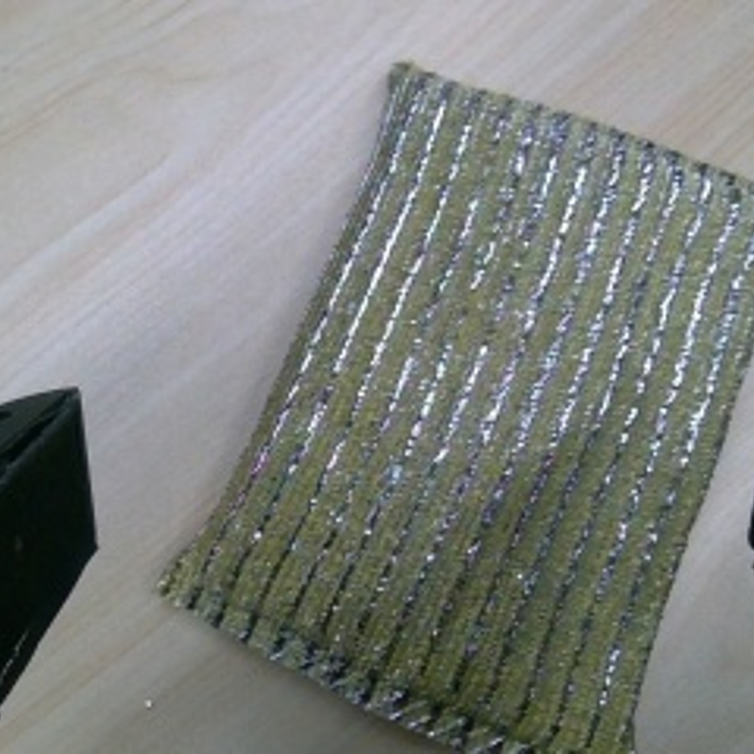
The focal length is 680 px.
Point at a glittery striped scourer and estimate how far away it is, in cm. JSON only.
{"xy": [435, 551], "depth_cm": 14.1}
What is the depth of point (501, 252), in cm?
15.2
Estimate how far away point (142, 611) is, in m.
0.143
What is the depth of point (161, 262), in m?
0.156
